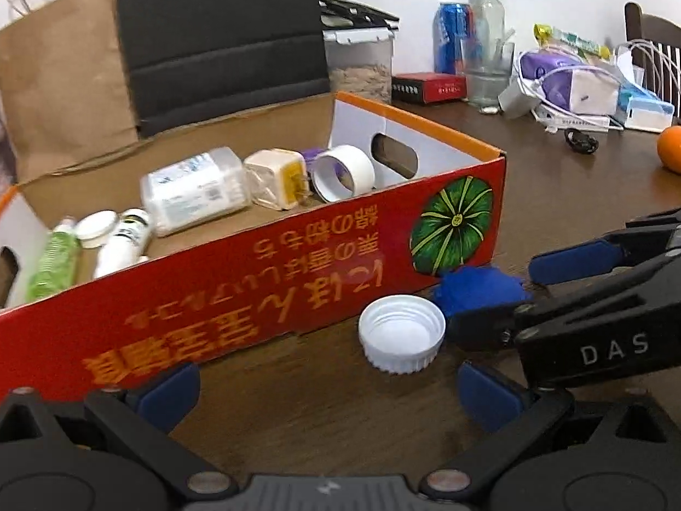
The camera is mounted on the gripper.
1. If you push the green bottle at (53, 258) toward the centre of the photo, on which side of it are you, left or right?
Left.
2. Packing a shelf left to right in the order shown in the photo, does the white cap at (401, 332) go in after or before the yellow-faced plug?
After.
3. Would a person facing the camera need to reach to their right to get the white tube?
Yes.
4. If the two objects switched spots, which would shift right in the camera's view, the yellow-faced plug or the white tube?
The white tube.
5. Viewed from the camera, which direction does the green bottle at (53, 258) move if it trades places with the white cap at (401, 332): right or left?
Right.
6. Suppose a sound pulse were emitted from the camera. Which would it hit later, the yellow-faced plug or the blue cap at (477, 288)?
The yellow-faced plug.
